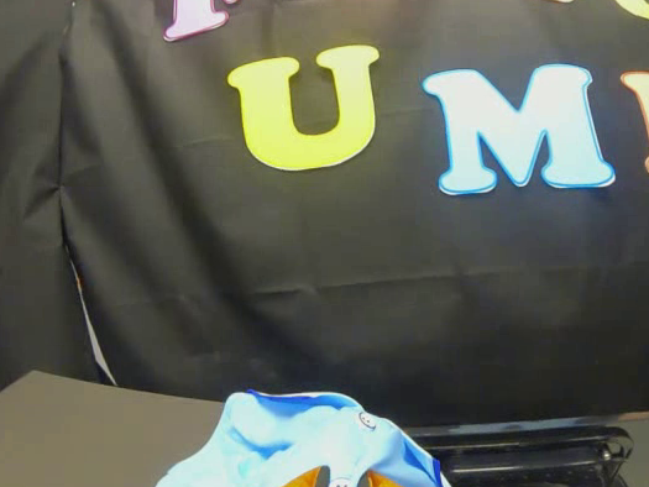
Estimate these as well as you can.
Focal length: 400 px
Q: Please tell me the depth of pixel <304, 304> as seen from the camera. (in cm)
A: It's roughly 90.2 cm from the lens.
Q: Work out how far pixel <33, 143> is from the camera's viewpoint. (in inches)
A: It's about 32.1 in away.
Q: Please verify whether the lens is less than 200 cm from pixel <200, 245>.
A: Yes.
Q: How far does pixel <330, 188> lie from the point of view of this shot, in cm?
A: Roughly 86.3 cm from the viewpoint.
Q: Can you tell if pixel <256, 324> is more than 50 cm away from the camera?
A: Yes.
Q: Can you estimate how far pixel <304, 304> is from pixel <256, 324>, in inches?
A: The distance is about 5.5 in.
